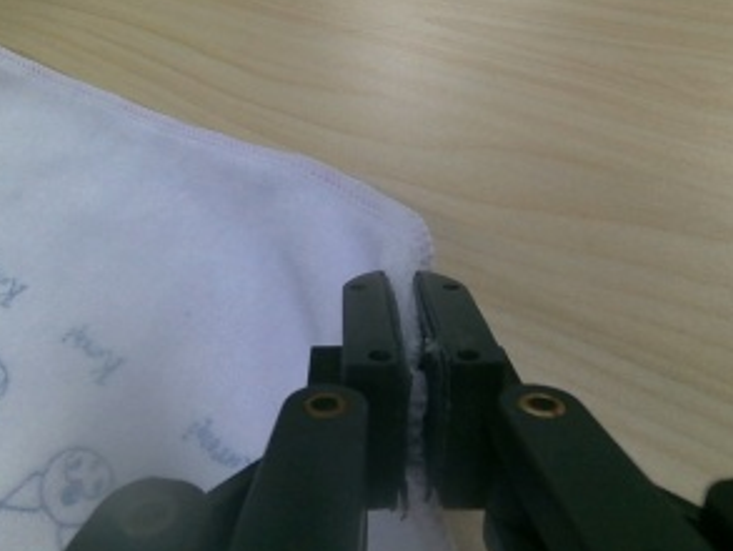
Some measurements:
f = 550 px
the point at <26, 18> z distance from camera (cm): 28.6
camera-to-point at <531, 164> distance (cm): 17.0
estimated depth of the point at <511, 539> (cm): 6.9
closest to lens, the point at <711, 346> or the point at <293, 98>: point at <711, 346>
deeper of the point at <566, 259> and the point at <16, 121>: point at <16, 121>
the point at <293, 98>–the point at <26, 18> distance (cm): 18.6
